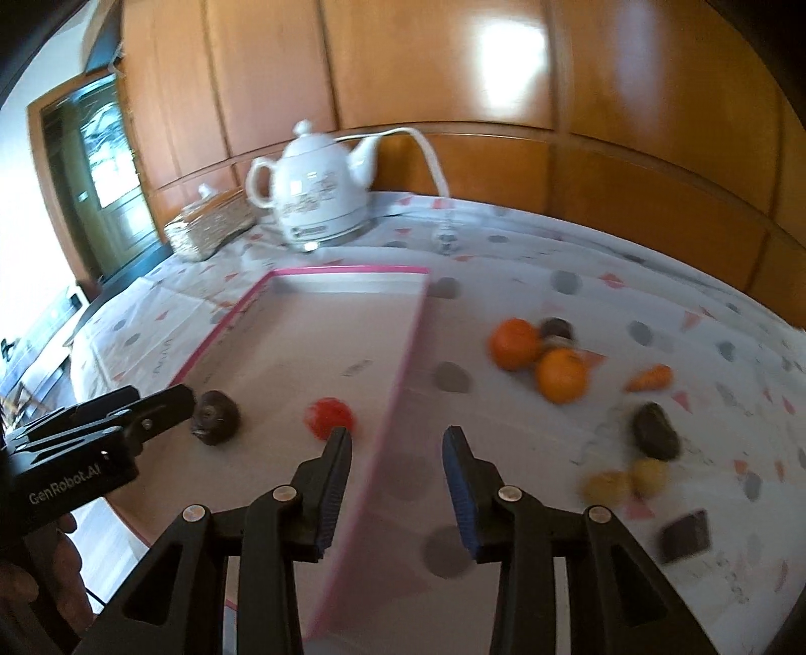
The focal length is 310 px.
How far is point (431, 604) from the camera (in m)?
0.118
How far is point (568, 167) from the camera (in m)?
0.333
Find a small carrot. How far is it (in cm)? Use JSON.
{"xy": [656, 378], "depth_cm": 19.2}
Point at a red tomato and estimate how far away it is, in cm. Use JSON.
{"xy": [326, 414], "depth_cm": 18.3}
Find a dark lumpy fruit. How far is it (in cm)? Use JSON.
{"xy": [216, 417], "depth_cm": 18.9}
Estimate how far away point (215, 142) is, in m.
0.590
